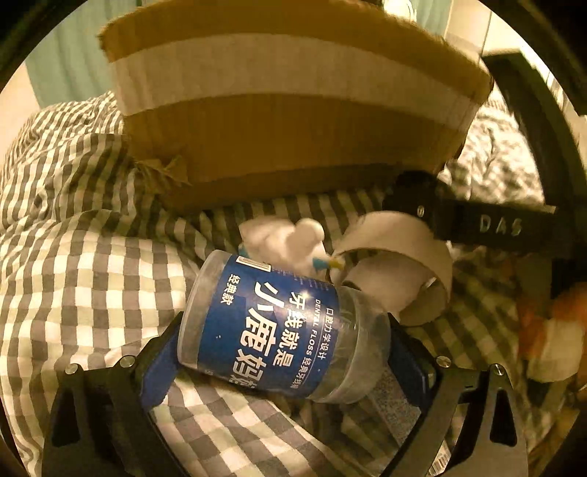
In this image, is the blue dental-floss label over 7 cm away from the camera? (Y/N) Y
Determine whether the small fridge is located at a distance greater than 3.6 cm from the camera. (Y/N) This photo doesn't show any small fridge.
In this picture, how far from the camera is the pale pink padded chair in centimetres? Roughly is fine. No pale pink padded chair in view, so I can't say.
